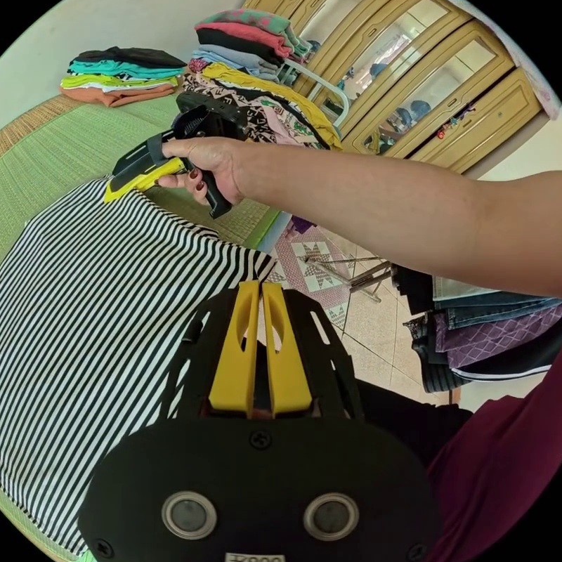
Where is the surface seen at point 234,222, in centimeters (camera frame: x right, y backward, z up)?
(-8.9, -36.8, 11.5)

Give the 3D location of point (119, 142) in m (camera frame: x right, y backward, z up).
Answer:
(-0.390, -0.314, 0.360)

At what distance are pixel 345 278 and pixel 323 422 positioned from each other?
1.421 metres

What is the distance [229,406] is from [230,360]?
1.9 cm

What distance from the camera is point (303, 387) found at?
6.6cm

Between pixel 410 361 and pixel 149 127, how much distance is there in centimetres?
233.8

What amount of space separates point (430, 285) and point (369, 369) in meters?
0.812

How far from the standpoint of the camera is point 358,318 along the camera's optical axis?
54.19 inches

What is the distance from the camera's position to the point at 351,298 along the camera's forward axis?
1.411 meters

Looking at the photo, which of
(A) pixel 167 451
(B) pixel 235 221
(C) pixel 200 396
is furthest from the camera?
(B) pixel 235 221

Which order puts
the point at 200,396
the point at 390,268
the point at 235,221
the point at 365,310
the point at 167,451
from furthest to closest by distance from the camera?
the point at 365,310
the point at 390,268
the point at 235,221
the point at 200,396
the point at 167,451

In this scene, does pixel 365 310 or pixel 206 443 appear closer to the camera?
pixel 206 443

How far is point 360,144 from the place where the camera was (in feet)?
4.066

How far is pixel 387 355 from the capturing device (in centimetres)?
142.5

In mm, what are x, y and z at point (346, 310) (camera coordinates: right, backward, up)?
(463, -1341, -203)

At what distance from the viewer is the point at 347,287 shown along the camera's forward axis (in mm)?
1423

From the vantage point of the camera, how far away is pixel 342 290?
54.49 inches

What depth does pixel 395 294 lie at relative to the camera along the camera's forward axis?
176.6 cm

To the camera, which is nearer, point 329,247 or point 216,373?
point 216,373

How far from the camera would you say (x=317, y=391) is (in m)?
0.064

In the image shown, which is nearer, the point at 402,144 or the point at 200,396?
the point at 200,396

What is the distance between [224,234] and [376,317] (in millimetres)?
1507
